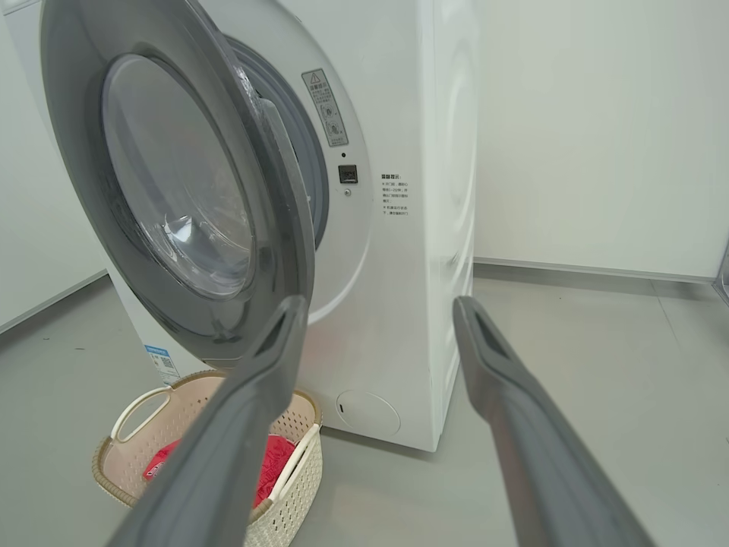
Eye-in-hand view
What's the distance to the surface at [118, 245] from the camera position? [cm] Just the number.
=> 58
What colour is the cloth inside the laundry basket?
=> Red
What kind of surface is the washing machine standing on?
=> It is standing on a smooth grey floor.
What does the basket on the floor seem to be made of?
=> The basket seems to be made of plastic.
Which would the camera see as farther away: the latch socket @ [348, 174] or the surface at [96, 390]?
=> surface at [96, 390]
